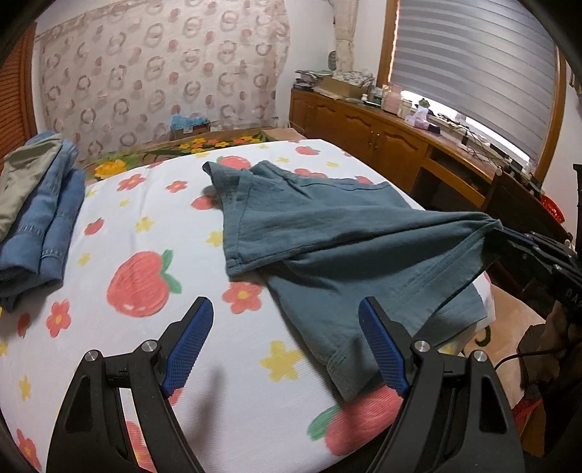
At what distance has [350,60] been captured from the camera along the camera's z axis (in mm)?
1475

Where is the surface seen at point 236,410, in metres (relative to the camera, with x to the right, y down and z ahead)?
(-0.033, 0.112, 0.120)

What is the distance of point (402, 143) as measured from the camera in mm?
1153

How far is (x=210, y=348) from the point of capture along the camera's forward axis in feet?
0.497

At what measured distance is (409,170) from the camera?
1183 mm

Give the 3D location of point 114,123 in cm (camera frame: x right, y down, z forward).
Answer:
(-143.5, -102.7, 127.4)

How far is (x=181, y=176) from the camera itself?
32.6cm

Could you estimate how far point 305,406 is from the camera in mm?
126

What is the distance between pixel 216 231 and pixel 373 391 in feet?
0.713

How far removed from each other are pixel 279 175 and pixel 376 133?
4.350 feet

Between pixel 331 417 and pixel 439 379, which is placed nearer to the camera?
pixel 439 379

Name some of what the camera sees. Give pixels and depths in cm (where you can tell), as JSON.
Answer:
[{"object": "grey garment", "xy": [25, 176]}, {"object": "white fruit-print sheet", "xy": [145, 226], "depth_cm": 23.9}]

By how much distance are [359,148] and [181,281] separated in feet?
5.255

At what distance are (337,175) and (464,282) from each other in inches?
11.34

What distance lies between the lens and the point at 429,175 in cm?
117.6

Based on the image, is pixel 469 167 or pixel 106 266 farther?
pixel 469 167

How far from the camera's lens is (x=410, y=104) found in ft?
3.955

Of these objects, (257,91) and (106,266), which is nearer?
(106,266)
